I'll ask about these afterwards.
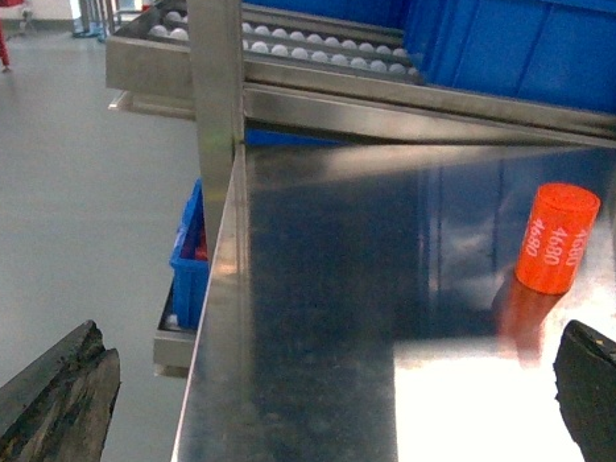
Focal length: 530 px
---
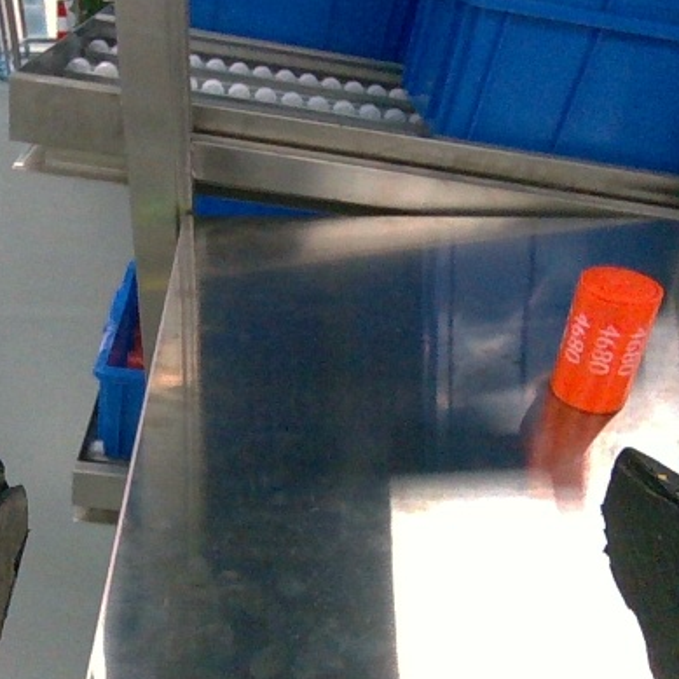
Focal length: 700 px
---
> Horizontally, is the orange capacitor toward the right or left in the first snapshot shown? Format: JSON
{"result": "right"}
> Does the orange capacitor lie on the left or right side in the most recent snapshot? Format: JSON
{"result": "right"}
